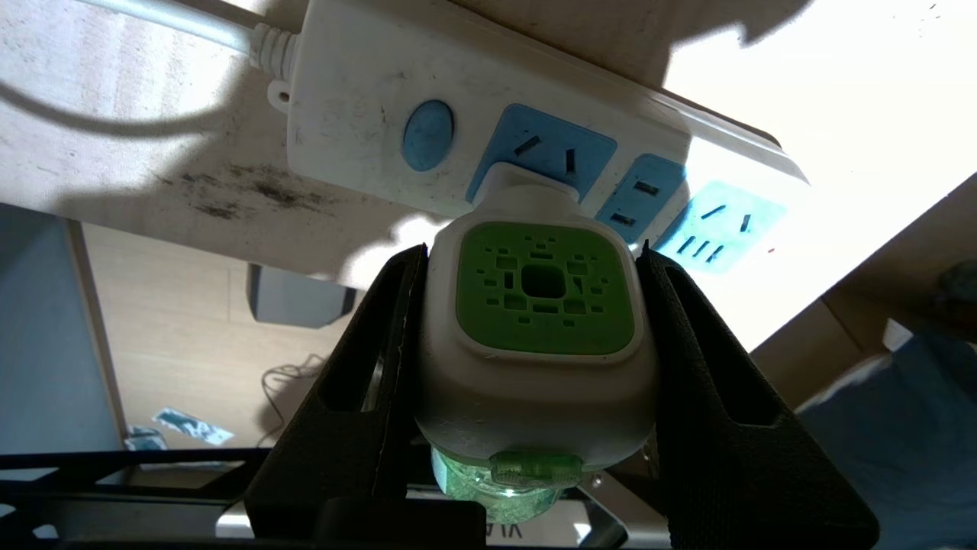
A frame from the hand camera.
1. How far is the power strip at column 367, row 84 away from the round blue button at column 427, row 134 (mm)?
Approximately 20 mm.
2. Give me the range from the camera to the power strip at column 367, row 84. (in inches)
Approximately 5.1 in.
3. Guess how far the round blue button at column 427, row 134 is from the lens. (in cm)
Approximately 13.8 cm.
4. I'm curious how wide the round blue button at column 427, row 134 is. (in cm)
Approximately 1.4 cm.
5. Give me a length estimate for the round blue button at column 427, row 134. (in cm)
Approximately 2.1 cm.
